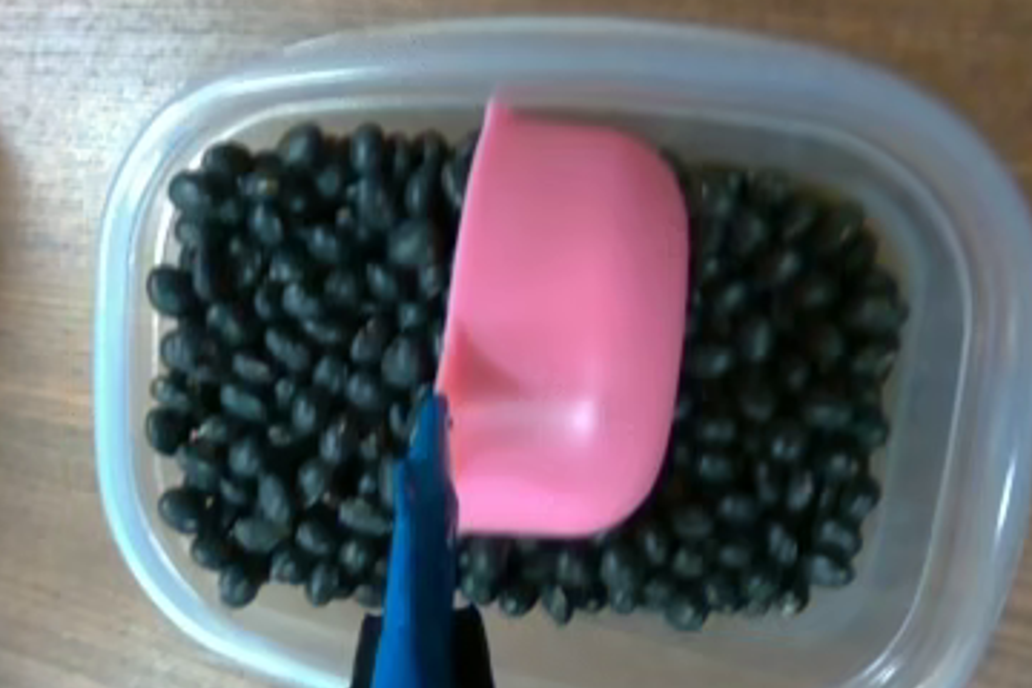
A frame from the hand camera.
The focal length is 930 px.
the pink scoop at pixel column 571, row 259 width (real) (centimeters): 3.7
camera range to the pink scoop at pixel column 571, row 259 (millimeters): 143
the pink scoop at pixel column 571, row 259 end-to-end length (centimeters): 6.7
